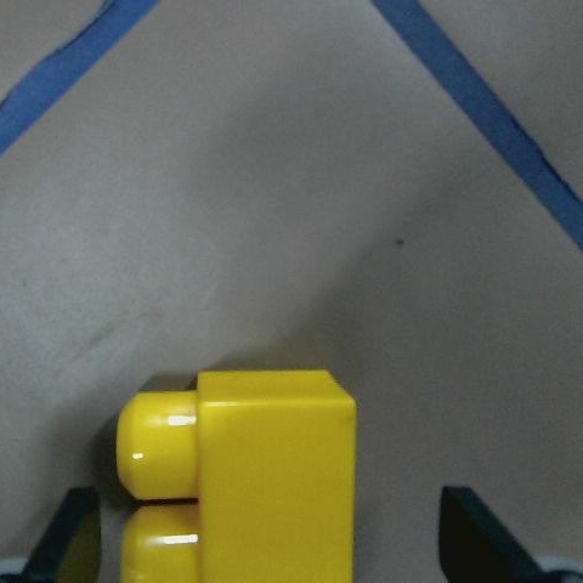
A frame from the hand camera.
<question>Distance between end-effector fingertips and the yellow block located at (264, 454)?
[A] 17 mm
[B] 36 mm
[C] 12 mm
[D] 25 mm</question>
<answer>B</answer>
